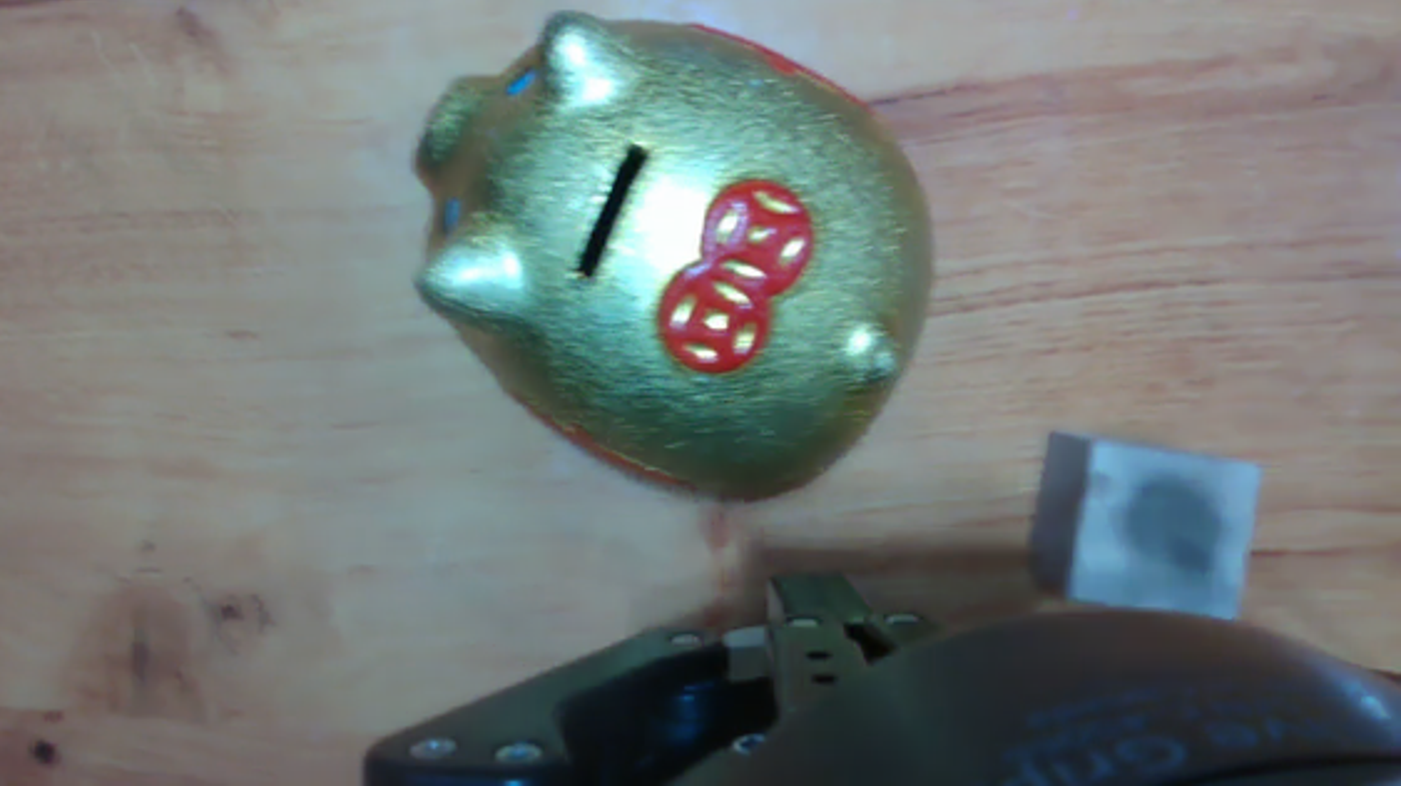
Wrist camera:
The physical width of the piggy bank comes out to 15 cm.
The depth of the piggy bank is 28 cm.
